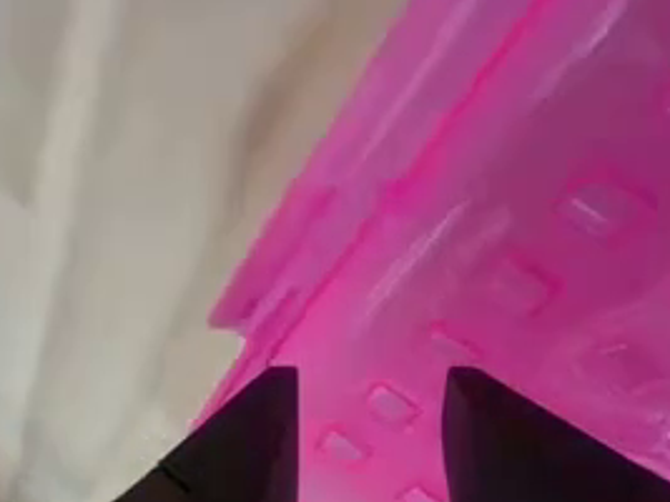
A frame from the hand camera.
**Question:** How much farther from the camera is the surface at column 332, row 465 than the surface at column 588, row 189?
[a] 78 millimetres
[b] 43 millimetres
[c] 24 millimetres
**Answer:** [b] 43 millimetres

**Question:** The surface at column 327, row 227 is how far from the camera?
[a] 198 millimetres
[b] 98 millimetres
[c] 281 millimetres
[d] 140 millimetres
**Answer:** [d] 140 millimetres

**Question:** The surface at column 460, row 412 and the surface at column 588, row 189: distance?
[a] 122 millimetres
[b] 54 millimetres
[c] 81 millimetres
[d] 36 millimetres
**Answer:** [d] 36 millimetres

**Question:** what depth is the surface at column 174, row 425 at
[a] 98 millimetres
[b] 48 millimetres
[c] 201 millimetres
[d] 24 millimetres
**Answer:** [c] 201 millimetres

